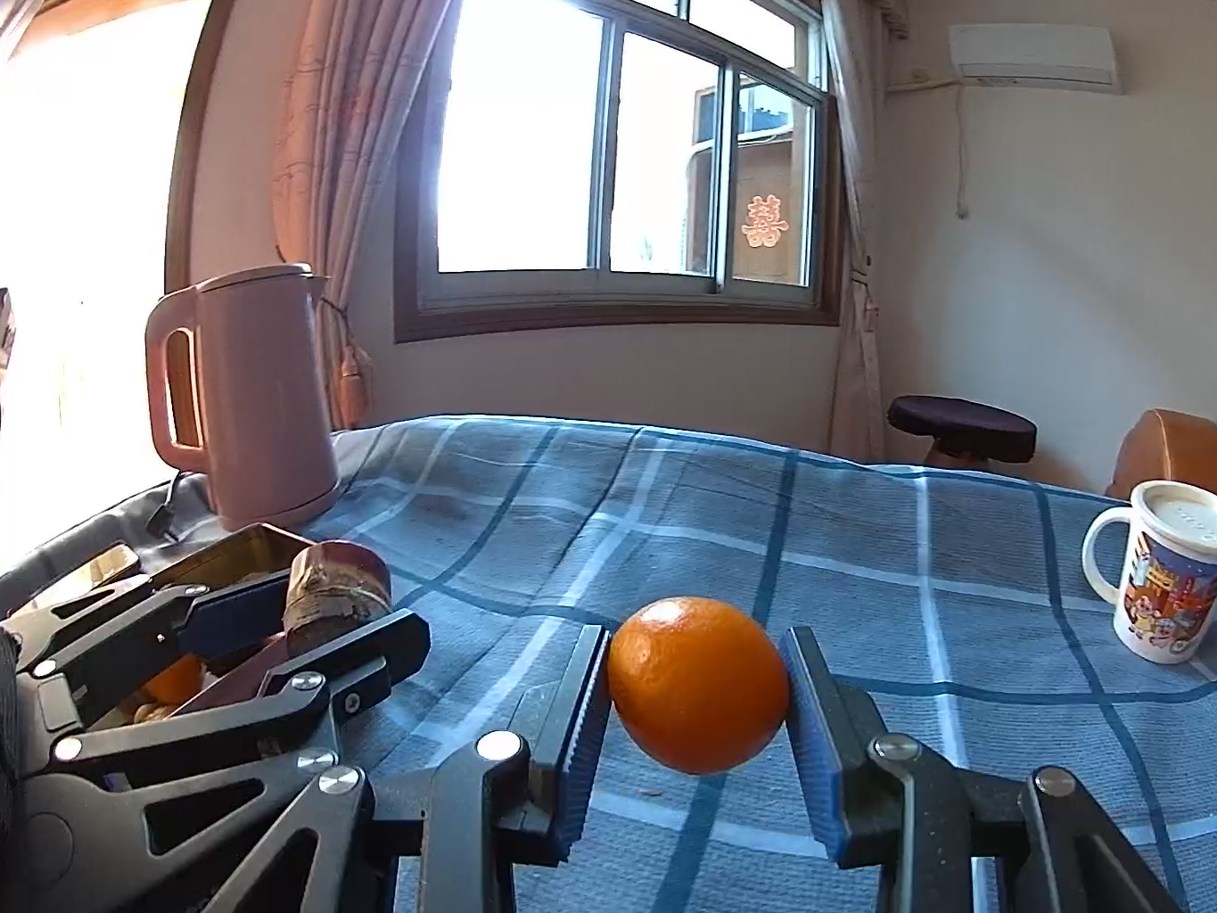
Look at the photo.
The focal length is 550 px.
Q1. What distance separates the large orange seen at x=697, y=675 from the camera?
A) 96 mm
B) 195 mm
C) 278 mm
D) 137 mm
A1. A) 96 mm

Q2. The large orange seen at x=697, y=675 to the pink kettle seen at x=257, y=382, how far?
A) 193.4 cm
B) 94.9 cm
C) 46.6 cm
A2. C) 46.6 cm

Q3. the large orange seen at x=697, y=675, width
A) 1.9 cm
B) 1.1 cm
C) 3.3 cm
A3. C) 3.3 cm

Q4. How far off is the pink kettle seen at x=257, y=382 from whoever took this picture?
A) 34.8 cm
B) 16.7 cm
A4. A) 34.8 cm

